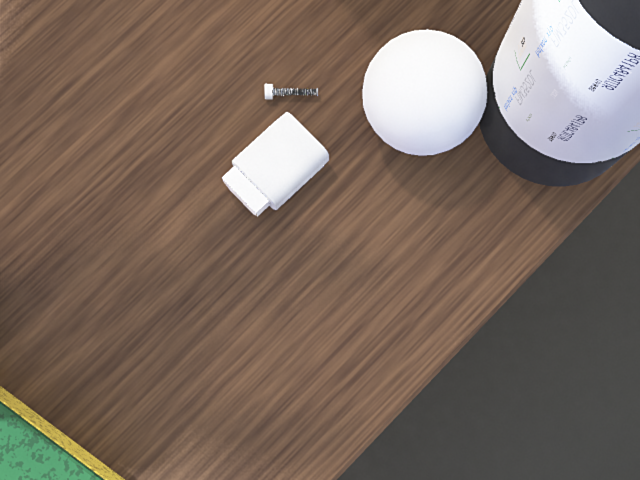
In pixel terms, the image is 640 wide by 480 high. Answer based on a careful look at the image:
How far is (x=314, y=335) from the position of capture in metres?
0.391

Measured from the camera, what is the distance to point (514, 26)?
331mm

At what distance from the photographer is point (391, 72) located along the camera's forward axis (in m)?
0.361

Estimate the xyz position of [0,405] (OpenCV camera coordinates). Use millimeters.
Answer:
(-136, 71, 356)

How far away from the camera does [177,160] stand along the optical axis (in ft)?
1.338

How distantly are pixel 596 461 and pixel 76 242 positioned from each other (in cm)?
78.4

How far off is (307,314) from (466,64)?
0.441 ft

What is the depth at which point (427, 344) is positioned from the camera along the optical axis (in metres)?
0.389

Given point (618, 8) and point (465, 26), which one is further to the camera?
point (465, 26)

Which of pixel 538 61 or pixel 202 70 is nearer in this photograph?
pixel 538 61

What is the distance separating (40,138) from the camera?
411 mm

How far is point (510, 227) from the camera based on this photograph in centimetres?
40.0

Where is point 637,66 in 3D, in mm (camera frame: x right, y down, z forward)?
(101, -55, 266)

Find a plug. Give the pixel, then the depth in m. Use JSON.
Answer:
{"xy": [275, 165], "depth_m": 0.388}

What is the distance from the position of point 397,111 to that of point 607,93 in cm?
9.7

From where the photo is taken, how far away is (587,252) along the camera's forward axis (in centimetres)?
104.0

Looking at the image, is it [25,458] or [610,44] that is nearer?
[610,44]

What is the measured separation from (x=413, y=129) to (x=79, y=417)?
0.658 feet
